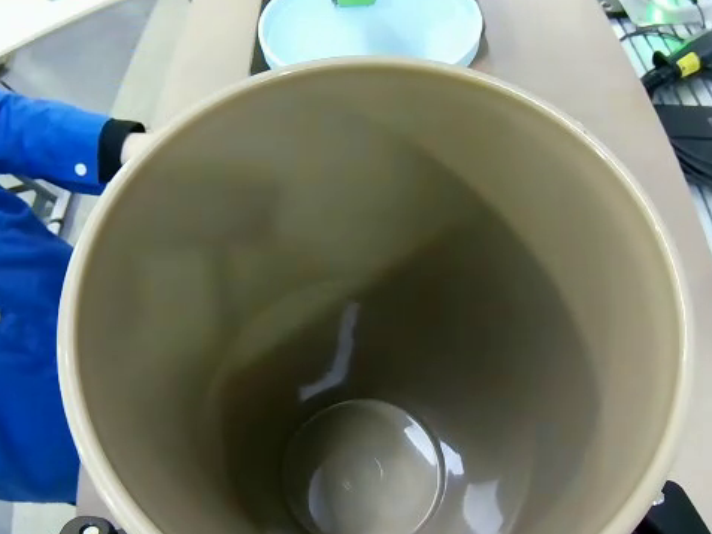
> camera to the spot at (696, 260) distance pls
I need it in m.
0.411 meters
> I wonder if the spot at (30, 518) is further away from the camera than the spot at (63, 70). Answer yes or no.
no
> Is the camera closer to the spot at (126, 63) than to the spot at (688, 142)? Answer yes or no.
no
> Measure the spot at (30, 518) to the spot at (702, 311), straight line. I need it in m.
1.827 meters
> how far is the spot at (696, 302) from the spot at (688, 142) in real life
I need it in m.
0.324 meters
